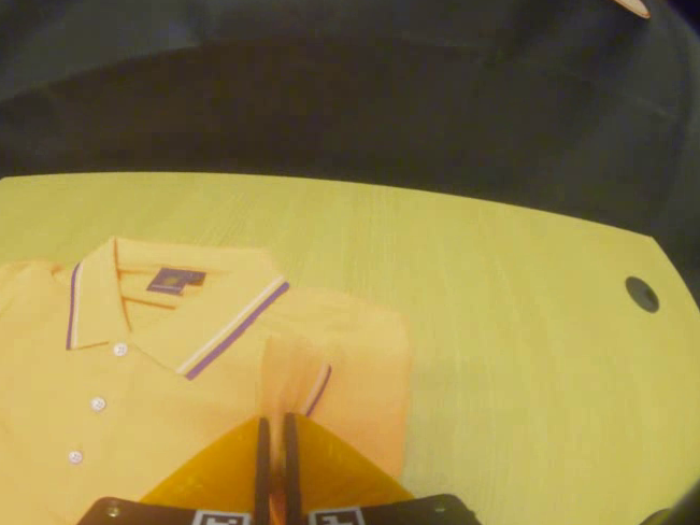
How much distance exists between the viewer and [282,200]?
0.331m

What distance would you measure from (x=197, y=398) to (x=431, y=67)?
37.8 centimetres

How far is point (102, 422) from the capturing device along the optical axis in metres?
0.130

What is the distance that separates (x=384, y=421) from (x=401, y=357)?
1.87 inches

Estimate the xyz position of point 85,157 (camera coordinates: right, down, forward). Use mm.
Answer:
(-369, -181, 363)

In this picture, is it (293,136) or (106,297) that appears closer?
(106,297)

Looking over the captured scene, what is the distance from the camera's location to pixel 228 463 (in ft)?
0.301

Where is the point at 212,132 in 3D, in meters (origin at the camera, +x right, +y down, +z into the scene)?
(-0.153, -0.175, 0.351)

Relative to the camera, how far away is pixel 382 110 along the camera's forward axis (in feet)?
1.082

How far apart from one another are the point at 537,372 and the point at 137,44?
1.719ft

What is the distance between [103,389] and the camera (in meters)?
0.146

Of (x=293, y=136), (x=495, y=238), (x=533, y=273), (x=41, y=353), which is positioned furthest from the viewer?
(x=293, y=136)

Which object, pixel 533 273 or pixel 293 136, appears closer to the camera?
pixel 533 273

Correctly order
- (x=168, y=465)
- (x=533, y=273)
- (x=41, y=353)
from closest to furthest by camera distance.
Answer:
(x=168, y=465) < (x=41, y=353) < (x=533, y=273)

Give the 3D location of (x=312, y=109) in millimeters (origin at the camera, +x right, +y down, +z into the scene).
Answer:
(-32, -185, 332)

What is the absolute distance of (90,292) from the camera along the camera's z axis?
0.638 ft

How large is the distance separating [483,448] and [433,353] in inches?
2.93

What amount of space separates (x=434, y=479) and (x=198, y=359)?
0.152 metres

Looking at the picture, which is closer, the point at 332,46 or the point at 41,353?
the point at 41,353

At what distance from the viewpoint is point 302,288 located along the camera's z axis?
0.777 ft

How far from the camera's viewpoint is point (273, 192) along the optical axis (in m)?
0.345

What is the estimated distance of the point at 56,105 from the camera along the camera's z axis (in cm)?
30.1

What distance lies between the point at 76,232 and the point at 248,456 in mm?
309
